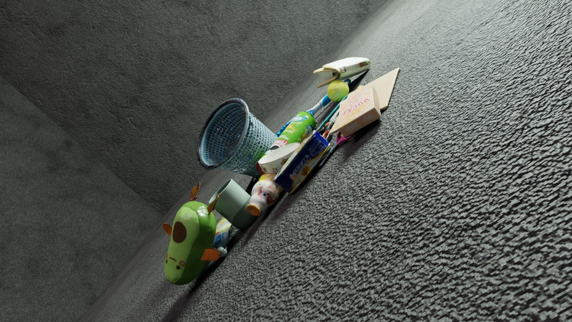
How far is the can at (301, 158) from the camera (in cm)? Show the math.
Edges: (322, 136), (282, 187)
Physical span across the line of sight ≈ 14.6 cm
Span in the image = √((322 - 282)² + (187 - 136)²) = 65 px
Focal length ≈ 410 px
Distance from the camera = focal length × physical span / span in the image = 410 × 14.6 / 65 = 92.1 cm
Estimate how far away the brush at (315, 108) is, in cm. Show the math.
Edges: (277, 135), (351, 81)
Physical span across the line of sight ≈ 30.8 cm
Span in the image = √((351 - 277)² + (135 - 81)²) = 92 px
Distance from the camera = focal length × physical span / span in the image = 410 × 30.8 / 92 = 137.3 cm
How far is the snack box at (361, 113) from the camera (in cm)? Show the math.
Edges: (336, 122), (378, 98)
Physical span across the line of sight ≈ 10.3 cm
Span in the image = √((378 - 336)² + (122 - 98)²) = 48 px
Distance from the camera = focal length × physical span / span in the image = 410 × 10.3 / 48 = 88.0 cm
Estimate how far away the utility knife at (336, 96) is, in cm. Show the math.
Edges: (350, 81), (317, 130)
Physical span across the line of sight ≈ 16.9 cm
Span in the image = √((350 - 317)² + (130 - 81)²) = 59 px
Distance from the camera = focal length × physical span / span in the image = 410 × 16.9 / 59 = 117.4 cm
